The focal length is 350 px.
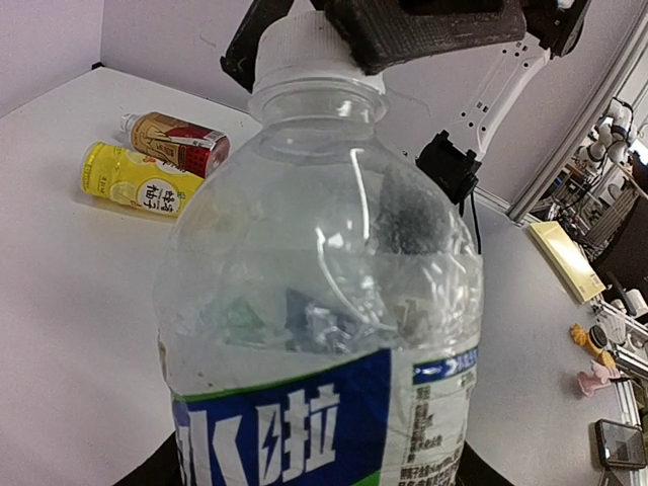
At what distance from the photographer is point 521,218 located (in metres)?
0.678

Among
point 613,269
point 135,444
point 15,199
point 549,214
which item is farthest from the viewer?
point 549,214

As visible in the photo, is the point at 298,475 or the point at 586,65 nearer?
the point at 298,475

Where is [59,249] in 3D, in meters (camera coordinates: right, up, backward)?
(-0.291, -0.014, -0.320)

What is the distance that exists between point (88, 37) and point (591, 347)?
1.226m

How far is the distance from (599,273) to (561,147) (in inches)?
43.62

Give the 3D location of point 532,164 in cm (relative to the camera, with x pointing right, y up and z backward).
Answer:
(45.8, 15.3, -61.5)

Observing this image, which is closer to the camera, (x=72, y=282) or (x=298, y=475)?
(x=298, y=475)

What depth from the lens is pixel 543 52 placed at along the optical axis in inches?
13.17

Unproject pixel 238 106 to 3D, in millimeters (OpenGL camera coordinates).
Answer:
(-161, 277, -686)

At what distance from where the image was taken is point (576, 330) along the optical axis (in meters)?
0.481

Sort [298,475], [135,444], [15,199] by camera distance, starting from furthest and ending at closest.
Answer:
[15,199] > [135,444] > [298,475]

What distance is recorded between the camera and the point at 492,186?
2.209 ft

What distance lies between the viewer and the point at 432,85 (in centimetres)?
57.6

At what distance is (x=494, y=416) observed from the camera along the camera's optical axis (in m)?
0.336

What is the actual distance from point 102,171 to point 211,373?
393 millimetres

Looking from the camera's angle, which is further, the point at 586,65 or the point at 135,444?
the point at 586,65

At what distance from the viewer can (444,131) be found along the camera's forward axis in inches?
17.32

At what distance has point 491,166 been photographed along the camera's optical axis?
0.645 meters

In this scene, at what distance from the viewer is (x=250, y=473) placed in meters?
0.043

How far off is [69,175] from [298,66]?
1.584 feet

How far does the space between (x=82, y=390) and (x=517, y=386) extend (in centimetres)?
50.2

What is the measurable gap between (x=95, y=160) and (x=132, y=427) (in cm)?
29.4
